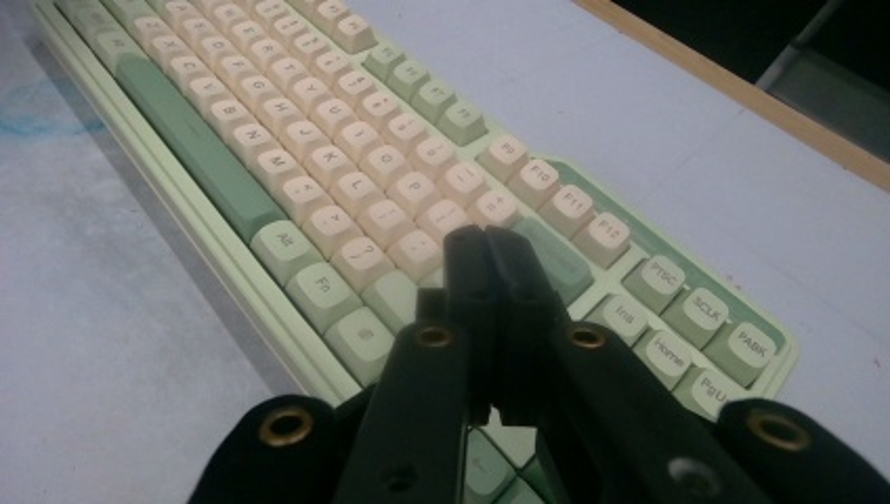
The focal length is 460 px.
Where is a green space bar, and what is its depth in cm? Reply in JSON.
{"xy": [248, 208], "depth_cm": 16.9}
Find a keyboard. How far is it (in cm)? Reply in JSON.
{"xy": [315, 156], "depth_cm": 19.0}
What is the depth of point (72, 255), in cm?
17.5
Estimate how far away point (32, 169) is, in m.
0.196
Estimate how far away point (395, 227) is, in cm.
17.5
